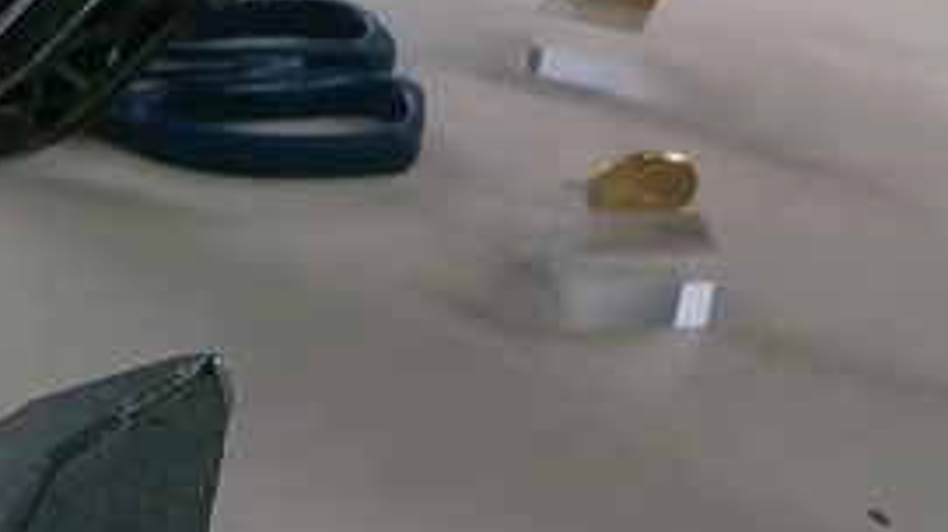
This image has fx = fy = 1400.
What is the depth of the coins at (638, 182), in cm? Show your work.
Actual size ~ 2.2 cm
Endpoints: (589, 182), (697, 182)
Size in the image = 697 - 589 = 108 px
Depth = focal length * actual size / size in the image = 1400 * 2.2 / 108 = 28.5 cm
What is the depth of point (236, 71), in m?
0.33
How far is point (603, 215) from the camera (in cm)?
28.2
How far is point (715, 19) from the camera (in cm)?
42.1
